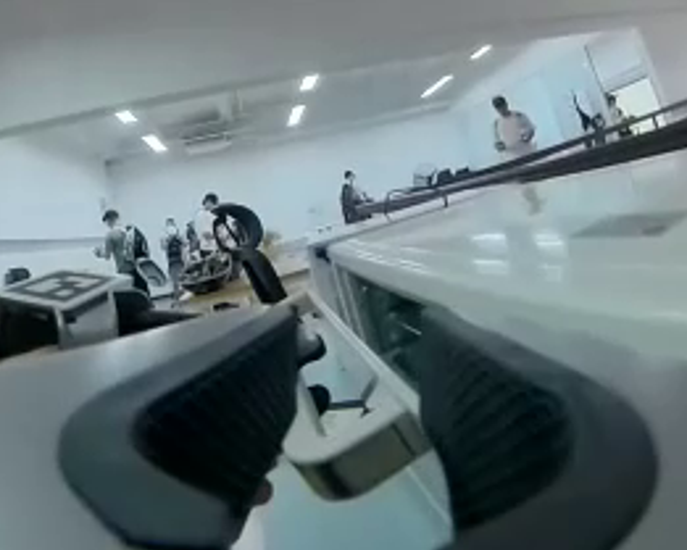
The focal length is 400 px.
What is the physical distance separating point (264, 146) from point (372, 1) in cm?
286.6

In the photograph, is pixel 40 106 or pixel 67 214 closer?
pixel 40 106

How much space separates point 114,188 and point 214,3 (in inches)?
134.91

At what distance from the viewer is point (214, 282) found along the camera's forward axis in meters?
2.382

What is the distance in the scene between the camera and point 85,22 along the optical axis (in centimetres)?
229.2

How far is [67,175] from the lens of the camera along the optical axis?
505.0 centimetres

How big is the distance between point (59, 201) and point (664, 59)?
8.327 metres

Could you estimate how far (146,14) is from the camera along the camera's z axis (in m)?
2.378

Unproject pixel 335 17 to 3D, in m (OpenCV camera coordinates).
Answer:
(-0.079, -2.027, 2.700)

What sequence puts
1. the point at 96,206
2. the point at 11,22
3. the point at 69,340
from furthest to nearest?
the point at 96,206
the point at 11,22
the point at 69,340

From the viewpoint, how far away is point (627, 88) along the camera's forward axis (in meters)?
4.151

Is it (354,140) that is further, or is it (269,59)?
(354,140)

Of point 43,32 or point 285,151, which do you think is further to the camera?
point 285,151

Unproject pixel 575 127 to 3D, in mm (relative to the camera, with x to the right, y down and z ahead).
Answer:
(3154, -1770, 4614)

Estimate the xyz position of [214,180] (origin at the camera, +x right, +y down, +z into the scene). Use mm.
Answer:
(-1768, -1205, 5206)

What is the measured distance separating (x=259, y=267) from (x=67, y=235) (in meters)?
5.258

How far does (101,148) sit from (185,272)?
149.80 inches

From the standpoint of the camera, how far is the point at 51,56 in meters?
2.292

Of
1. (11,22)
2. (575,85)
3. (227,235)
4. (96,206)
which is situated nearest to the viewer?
(227,235)

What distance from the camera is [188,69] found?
2.539 meters

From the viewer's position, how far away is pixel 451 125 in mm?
5229

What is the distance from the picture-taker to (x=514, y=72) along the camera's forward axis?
455.7cm

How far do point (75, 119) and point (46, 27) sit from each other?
0.794m
